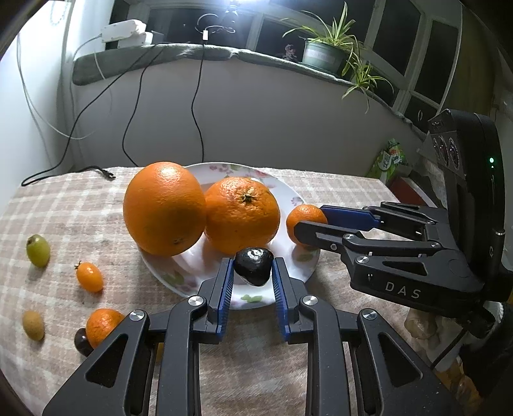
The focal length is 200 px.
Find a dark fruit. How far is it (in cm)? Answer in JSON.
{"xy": [253, 262], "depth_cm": 11.5}
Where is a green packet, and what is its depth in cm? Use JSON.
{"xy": [383, 168], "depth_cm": 75.3}
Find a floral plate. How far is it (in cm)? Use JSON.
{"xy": [182, 273], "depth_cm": 14.4}
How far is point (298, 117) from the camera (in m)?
0.555
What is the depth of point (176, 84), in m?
0.386
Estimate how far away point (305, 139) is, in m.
0.624
